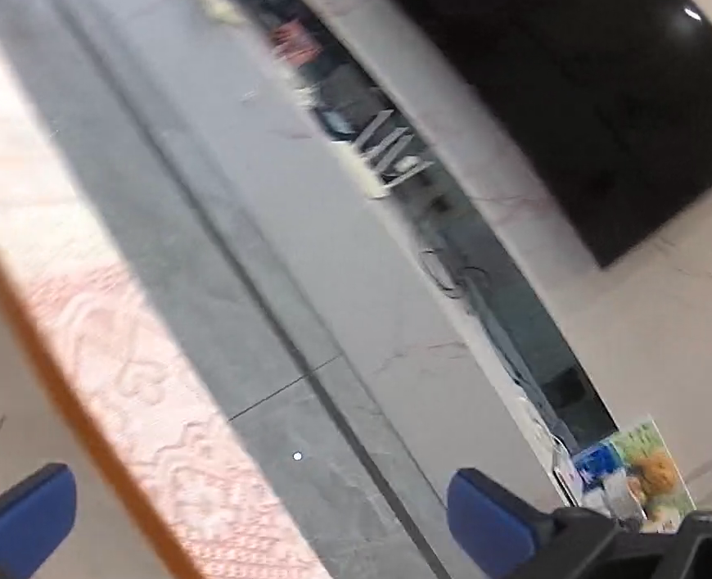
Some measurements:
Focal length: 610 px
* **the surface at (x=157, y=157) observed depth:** 5 feet
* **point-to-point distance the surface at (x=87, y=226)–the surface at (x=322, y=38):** 5 feet
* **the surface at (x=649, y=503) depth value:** 5 feet
